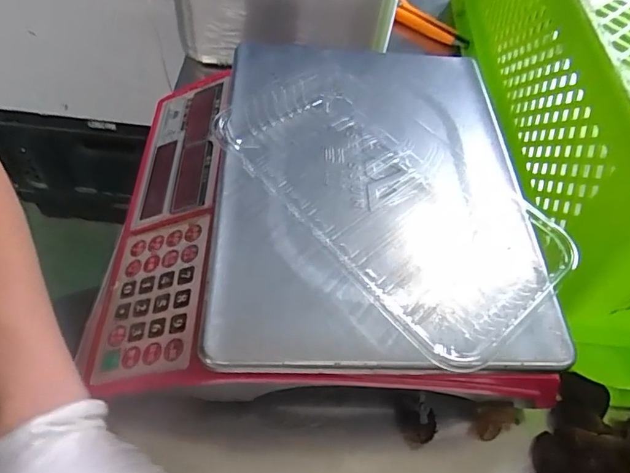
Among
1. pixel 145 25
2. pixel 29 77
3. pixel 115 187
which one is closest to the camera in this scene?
pixel 145 25

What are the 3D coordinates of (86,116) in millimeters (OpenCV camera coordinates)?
(-494, -259, 1027)

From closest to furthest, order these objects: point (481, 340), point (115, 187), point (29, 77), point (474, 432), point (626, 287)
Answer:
point (481, 340) < point (626, 287) < point (474, 432) < point (29, 77) < point (115, 187)

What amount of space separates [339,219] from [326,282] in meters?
0.05

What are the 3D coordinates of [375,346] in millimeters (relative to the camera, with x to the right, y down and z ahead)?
(35, 63, 272)

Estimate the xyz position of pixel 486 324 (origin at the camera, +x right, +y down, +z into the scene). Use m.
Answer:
(0.102, 0.052, 0.282)

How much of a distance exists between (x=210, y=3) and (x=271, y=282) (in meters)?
0.33

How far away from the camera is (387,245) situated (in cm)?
31.0

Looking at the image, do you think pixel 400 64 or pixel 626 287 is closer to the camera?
pixel 626 287

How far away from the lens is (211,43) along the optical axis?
0.52 meters

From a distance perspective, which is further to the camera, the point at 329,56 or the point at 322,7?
the point at 322,7

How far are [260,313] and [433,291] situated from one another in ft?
0.35

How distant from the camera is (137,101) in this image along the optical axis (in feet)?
3.17

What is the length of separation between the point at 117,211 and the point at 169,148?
1012 mm

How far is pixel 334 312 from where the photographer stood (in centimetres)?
28.4

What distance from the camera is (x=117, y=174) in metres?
1.20

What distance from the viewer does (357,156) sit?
13.70 inches

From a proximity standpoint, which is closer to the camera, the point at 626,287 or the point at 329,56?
the point at 626,287

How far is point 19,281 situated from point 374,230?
0.22 m

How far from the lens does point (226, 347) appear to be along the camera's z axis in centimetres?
26.5

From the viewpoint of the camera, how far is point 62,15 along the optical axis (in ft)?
2.72

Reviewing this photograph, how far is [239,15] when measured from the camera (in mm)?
480

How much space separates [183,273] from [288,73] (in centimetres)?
17.4
